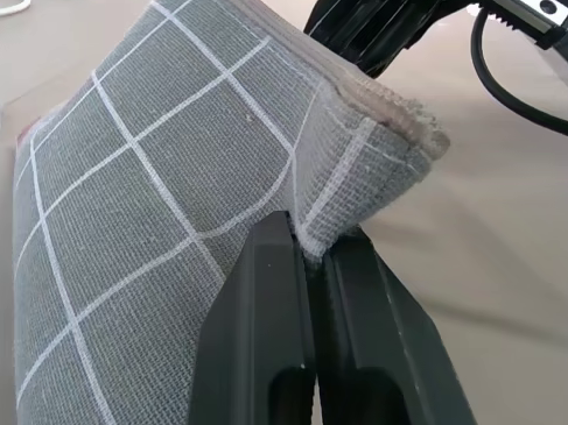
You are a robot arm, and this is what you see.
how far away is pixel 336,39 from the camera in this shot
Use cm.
Estimated at 17.8 centimetres.
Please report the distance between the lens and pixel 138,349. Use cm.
About 9.6 centimetres.
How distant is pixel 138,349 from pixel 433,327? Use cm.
That's roughly 6.1 centimetres.
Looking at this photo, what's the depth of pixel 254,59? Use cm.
It's roughly 12.5 centimetres from the lens.
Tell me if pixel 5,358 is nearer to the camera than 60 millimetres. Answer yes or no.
no
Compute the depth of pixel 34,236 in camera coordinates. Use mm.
Depth: 138 millimetres.
